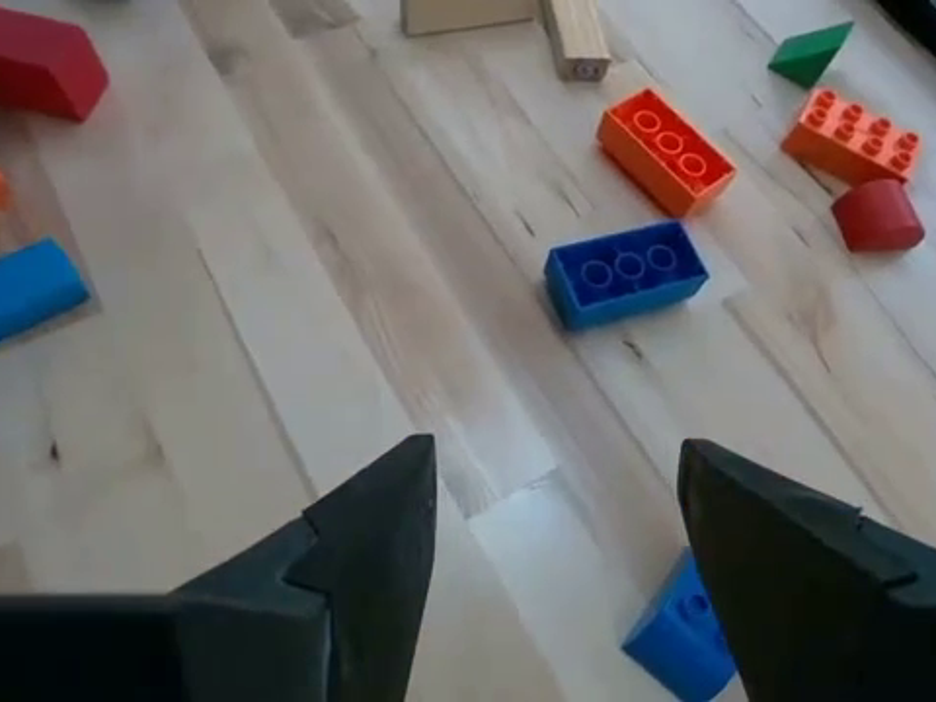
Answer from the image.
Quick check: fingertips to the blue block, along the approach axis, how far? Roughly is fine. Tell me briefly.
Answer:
Approximately 7 cm.
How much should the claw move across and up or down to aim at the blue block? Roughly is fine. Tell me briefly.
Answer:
Approximately 5 cm right and 11 cm down.
